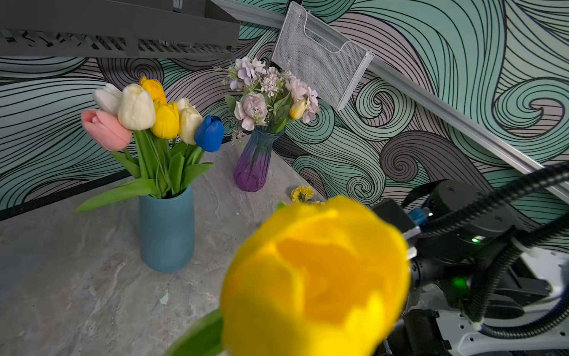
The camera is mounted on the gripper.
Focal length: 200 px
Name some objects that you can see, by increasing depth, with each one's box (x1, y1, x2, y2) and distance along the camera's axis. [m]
- pink tulip: [81, 110, 132, 151]; 0.201 m
- white tulip: [118, 84, 156, 131]; 0.207 m
- white tulip: [92, 83, 122, 117]; 0.215 m
- dark gray metal shelf: [0, 0, 240, 60]; 0.235 m
- blue tulip: [194, 115, 225, 152]; 0.238 m
- white tulip: [179, 105, 204, 145]; 0.248 m
- teal vase: [139, 185, 195, 273]; 0.322 m
- pale pink flower: [234, 93, 268, 131]; 0.382 m
- pale pink flower: [286, 77, 309, 102]; 0.475 m
- silver mesh basket: [272, 1, 374, 110]; 0.553 m
- purple glass vase: [234, 128, 284, 192]; 0.596 m
- small yellow flower: [291, 186, 314, 203]; 0.674 m

